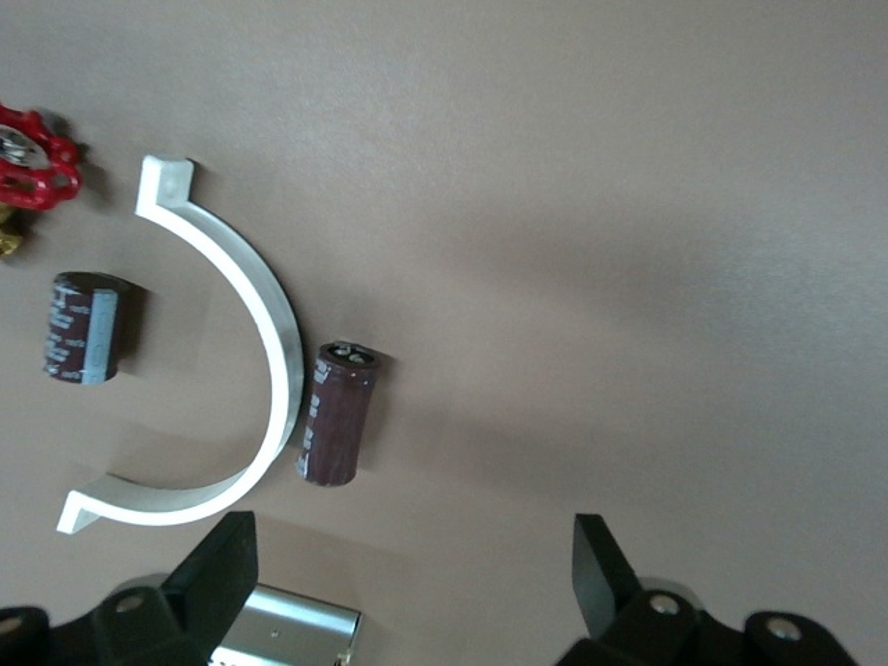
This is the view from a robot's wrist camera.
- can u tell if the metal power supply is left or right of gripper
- Left.
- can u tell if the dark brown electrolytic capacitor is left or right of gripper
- Left.
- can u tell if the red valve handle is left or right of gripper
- Left.
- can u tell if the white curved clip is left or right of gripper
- Left.
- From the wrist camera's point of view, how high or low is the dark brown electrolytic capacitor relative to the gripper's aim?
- The dark brown electrolytic capacitor is 2.3 cm up.
